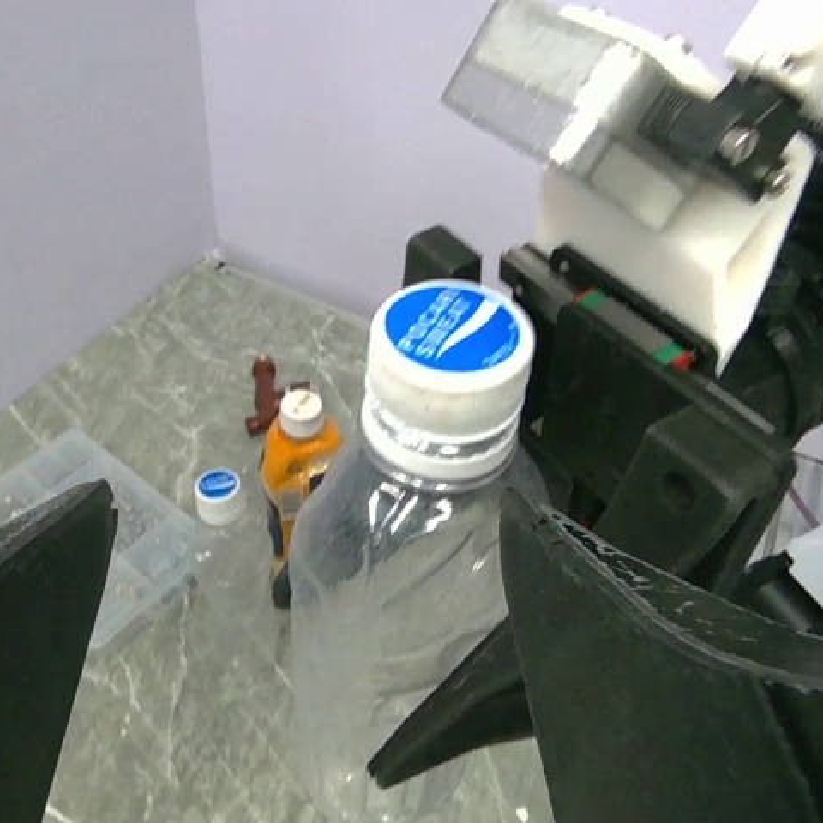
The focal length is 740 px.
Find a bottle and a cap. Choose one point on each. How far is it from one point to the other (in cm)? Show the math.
Bottle: at (395, 535), depth ≈ 15.7 cm
Cap: at (218, 484), depth ≈ 47.9 cm
Offset in the image plane ≈ 9.0 cm
Depth offset = 47.9 - 15.7 = 32.2 cm
Total distance = sqrt(offset in the image plane^2 + depth offset^2) = sqrt(9.0^2 + 32.2^2) = 33.4 cm
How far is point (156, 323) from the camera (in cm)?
91.5
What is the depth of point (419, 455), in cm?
13.7
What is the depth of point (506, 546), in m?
0.142
